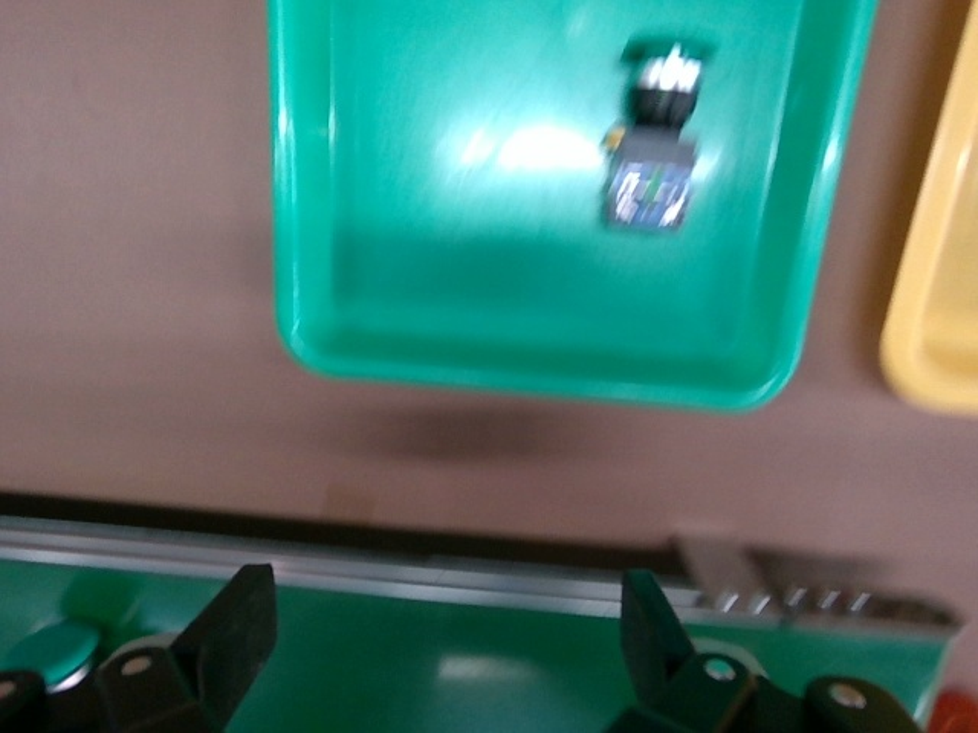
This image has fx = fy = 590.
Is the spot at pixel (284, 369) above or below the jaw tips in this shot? above
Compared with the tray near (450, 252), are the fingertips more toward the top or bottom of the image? bottom
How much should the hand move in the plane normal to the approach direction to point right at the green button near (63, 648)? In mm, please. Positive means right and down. [-198, 90]
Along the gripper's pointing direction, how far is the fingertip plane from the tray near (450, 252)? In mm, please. 147
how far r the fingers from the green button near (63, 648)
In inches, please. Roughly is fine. 10
